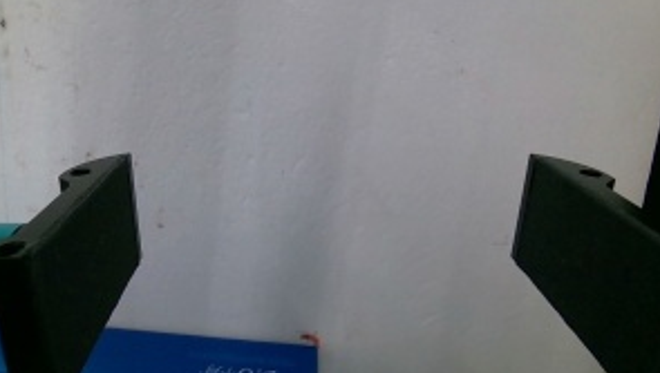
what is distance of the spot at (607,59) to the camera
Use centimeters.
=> 21.6 cm
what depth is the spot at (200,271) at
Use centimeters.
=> 22.8 cm
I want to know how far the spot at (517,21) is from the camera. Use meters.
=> 0.211 m
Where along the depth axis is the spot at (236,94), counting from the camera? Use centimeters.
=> 21.0 cm
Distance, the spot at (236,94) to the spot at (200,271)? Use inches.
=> 3.4 in
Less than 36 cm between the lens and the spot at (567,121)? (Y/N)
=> Y
